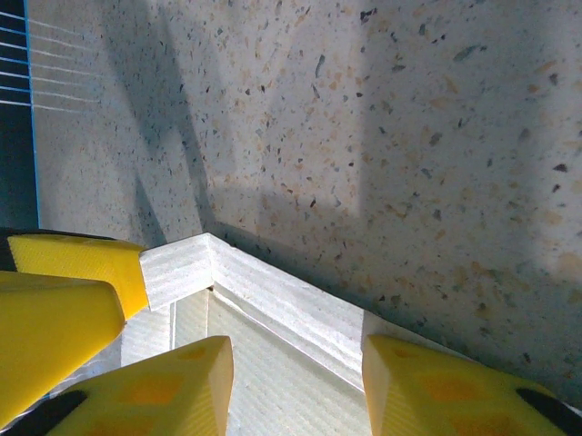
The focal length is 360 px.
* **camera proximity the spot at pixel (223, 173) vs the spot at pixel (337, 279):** the spot at pixel (337, 279)
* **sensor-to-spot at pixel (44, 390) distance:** 0.080 m
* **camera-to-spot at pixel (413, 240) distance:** 0.087 m
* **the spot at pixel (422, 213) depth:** 0.085 m
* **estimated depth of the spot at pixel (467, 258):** 0.078 m
